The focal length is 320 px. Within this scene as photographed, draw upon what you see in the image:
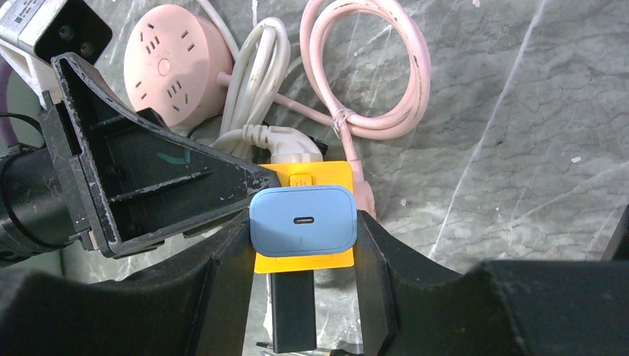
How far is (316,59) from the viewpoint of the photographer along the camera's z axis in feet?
0.648

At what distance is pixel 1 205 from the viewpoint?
0.541 ft

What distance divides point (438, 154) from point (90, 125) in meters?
0.196

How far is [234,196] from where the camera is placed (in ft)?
0.545

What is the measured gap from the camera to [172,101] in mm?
260

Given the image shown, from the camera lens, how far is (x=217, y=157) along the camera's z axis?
0.167 meters

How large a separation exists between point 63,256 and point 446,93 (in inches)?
19.08

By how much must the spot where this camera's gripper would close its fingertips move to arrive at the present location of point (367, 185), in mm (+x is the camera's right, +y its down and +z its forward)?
(35, -13, 51)

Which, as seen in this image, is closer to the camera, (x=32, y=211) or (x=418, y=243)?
(x=32, y=211)

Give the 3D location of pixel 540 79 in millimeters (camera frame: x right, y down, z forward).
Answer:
(126, -55, 182)

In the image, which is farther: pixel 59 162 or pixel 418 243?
pixel 418 243

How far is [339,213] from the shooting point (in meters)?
0.130

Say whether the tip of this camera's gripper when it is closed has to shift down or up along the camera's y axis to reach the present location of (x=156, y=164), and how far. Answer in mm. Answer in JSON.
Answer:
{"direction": "up", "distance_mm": 25}

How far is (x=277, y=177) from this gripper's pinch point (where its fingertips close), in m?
0.034

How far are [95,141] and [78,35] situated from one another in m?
0.083

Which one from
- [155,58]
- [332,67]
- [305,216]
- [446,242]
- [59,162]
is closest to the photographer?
[305,216]

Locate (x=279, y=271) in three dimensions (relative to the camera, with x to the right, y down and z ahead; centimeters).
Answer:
(-2.2, 5.2, 17.5)

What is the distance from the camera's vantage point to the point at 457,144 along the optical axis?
20.3 centimetres

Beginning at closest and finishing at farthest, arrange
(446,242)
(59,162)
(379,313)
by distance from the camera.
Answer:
(379,313) < (59,162) < (446,242)

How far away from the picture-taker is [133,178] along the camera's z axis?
164mm

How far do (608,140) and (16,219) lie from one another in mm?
317

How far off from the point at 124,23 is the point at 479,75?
1.120 feet

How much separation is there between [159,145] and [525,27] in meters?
0.214

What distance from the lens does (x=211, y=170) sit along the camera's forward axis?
0.543 ft

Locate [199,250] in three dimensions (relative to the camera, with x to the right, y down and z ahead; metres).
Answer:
(-0.036, 0.022, 0.095)

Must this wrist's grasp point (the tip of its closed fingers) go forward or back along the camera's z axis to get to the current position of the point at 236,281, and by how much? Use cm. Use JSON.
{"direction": "back", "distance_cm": 4.4}

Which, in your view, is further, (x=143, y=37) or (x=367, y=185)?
(x=143, y=37)
